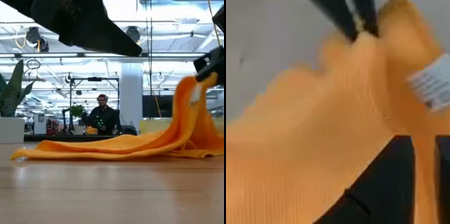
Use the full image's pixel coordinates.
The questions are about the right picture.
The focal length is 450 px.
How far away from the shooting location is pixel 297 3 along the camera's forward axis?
38.1 centimetres

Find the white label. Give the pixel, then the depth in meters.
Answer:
(438, 86), 0.167 meters

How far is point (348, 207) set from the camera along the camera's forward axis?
0.071 m

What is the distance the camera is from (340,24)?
183mm

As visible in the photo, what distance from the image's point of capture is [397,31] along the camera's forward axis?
176mm

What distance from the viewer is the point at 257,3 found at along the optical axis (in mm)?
404

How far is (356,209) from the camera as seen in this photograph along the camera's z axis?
0.070m

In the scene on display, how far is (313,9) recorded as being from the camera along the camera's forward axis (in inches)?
14.55

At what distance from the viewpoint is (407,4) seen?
181 mm
